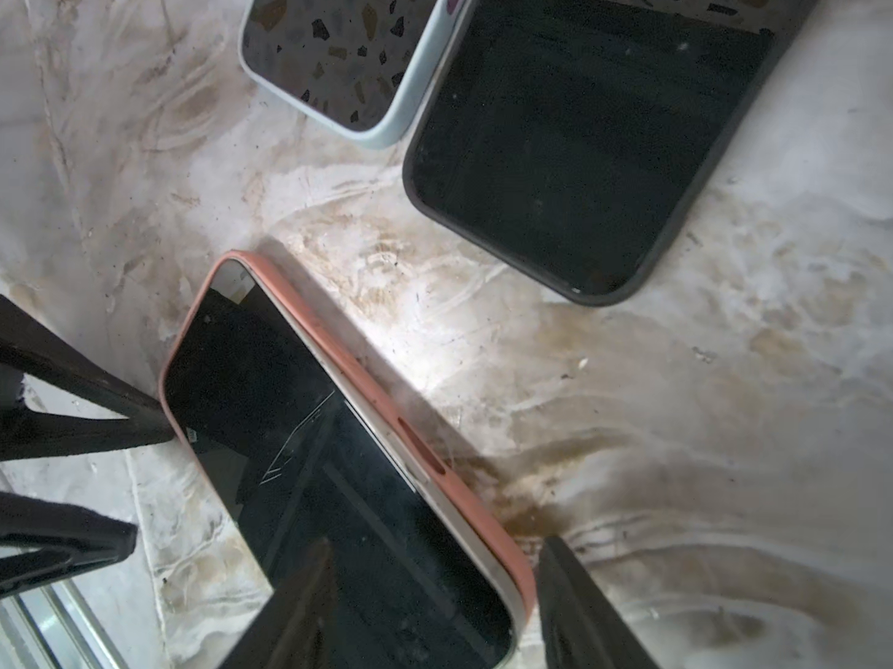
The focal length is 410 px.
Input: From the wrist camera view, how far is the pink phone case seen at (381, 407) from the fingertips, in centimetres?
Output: 4.5 centimetres.
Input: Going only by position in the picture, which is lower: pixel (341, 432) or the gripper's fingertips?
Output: The gripper's fingertips.
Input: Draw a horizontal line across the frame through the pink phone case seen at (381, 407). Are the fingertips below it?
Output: Yes.
